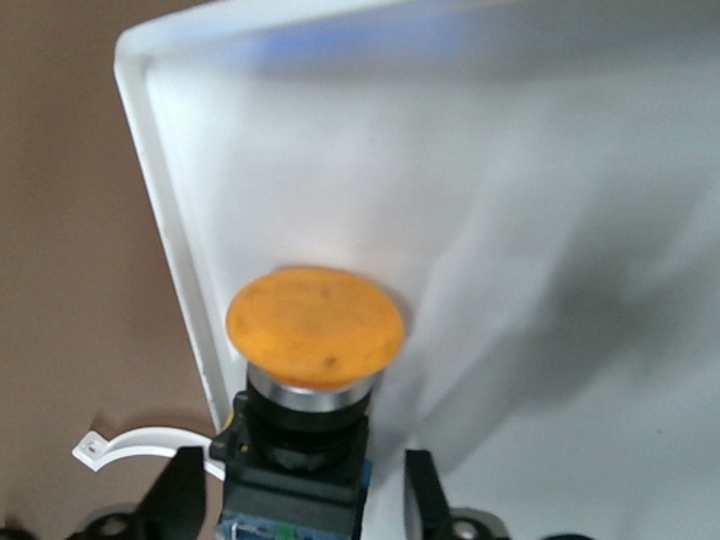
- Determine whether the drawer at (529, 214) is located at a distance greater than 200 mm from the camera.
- no
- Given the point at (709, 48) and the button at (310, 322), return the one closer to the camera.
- the point at (709, 48)
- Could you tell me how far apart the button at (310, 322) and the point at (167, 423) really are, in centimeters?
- 36.3 cm
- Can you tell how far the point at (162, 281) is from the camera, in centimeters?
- 39.1 cm
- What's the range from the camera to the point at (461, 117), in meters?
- 0.118 m
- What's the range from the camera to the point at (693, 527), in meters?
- 0.150 m
